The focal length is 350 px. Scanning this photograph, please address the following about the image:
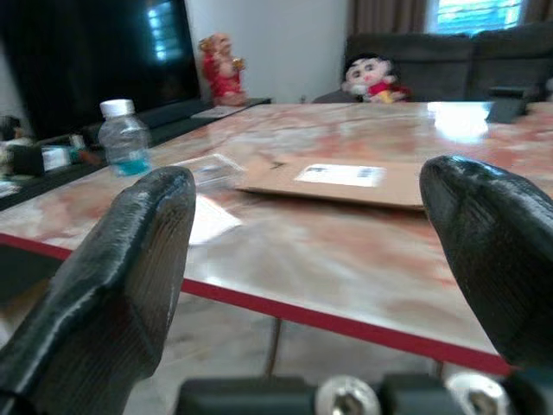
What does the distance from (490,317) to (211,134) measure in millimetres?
773

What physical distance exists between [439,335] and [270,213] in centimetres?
22.2

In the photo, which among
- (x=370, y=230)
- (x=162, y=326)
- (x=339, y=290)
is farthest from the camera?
(x=370, y=230)

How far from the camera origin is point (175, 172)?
8.8 centimetres

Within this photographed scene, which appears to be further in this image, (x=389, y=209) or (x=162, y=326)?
(x=389, y=209)

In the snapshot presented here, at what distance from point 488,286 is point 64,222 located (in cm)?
47.1

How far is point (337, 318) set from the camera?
0.805 ft

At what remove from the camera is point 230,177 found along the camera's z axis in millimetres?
513

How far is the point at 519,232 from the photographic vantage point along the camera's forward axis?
0.202ft

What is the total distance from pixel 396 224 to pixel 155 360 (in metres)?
0.319

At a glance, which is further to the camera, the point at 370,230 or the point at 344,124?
the point at 344,124

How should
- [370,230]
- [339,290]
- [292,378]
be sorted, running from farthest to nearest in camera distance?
[370,230] → [339,290] → [292,378]

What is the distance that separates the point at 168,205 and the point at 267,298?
0.210m

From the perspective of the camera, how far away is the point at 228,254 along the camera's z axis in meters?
0.329

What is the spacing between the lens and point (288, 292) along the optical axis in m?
0.273

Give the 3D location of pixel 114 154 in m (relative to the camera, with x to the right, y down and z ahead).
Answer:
(-0.218, -0.065, 0.482)

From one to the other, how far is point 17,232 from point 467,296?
0.491 meters

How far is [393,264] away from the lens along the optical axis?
0.293 m

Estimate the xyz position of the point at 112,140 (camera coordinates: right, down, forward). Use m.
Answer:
(-0.217, -0.082, 0.476)

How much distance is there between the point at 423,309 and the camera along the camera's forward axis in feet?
0.796

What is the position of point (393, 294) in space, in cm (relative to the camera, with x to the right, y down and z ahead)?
(8.9, 6.9, 26.0)

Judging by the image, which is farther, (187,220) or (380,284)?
(380,284)

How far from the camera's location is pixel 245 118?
0.937 m
